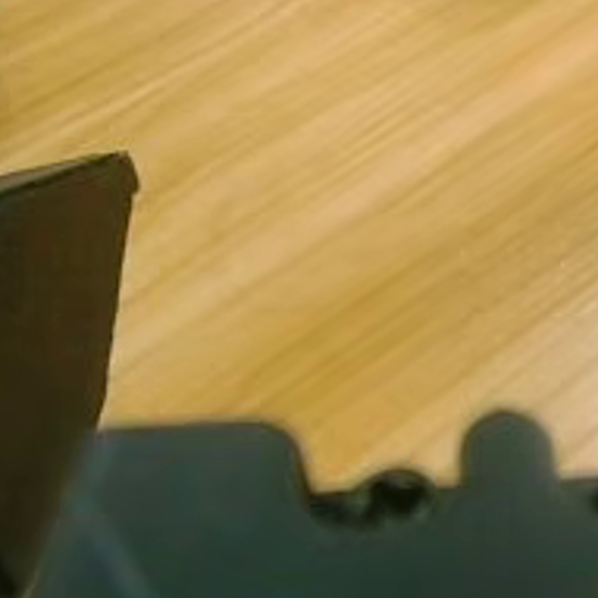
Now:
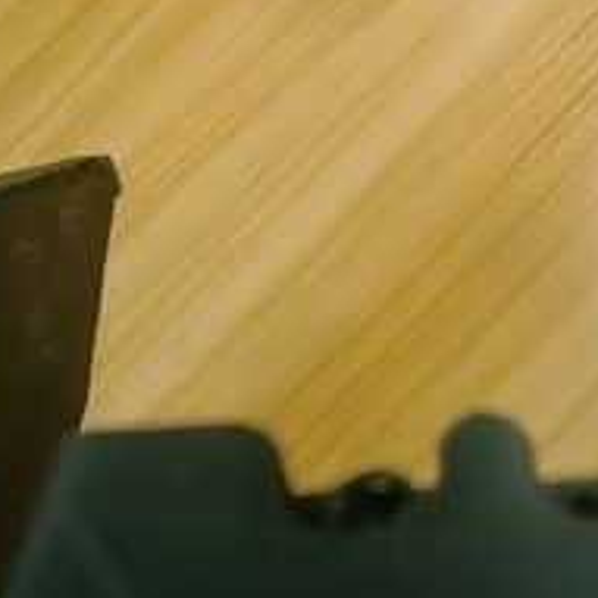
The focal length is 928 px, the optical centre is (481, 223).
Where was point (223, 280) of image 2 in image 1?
[336, 191]
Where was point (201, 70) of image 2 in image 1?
[350, 37]
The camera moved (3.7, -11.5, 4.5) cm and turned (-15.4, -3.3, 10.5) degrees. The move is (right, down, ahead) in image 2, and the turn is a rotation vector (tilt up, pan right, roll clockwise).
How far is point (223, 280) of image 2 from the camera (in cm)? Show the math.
In image 1: (336, 191)
Lens distortion: small
Without the rotation = (336, 191) rotated by (15.4, 3.3, -10.5) degrees = (358, -41)
Disparity in y = -41 − 280 = -321 px
Pixels from centre = -41 − 223 = -264 px
Depth = (focal length × move down − pixels from centre × move ahead) ÷ disparity = (928 × (-11.5) − (-264) × 4.5) ÷ (-321) = (-10672 − (-1188)) ÷ (-321) = -9484 ÷ (-321) = 29.5 cm
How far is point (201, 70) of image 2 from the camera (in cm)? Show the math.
In image 1: (350, 37)
Lens distortion: small
Without the rotation = (350, 37) rotated by (15.4, 3.3, -10.5) degrees = (336, -215)
Disparity in y = -215 − 70 = -285 px
Pixels from centre = -215 − 223 = -438 px
Depth = (focal length × move down − pixels from centre × move ahead) ÷ disparity = (928 × (-11.5) − (-438) × 4.5) ÷ (-285) = (-10672 − (-1971)) ÷ (-285) = -8701 ÷ (-285) = 30.5 cm
